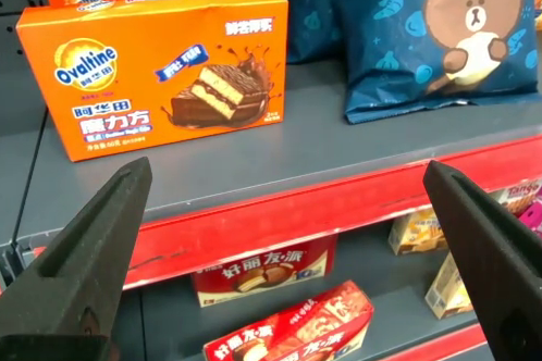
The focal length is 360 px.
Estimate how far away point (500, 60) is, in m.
0.314
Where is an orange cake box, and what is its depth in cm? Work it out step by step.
Location: (159, 69)
Edge pixels: (40, 85), (284, 63)
Size in the image = √((284 - 40)² + (85 - 63)²) = 245 px
Physical size ≈ 17.7 cm
Distance from the camera = focal length · physical size / size in the image = 360 · 17.7 / 245 = 26.0 cm
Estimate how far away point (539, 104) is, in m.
0.350
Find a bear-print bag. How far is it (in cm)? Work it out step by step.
Location: (442, 40)
Edge pixels: (347, 54), (535, 45)
Size in the image = √((535 - 347)² + (54 - 45)²) = 188 px
Physical size ≈ 16.6 cm
Distance from the camera = focal length · physical size / size in the image = 360 · 16.6 / 188 = 31.8 cm
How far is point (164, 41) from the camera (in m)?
0.245
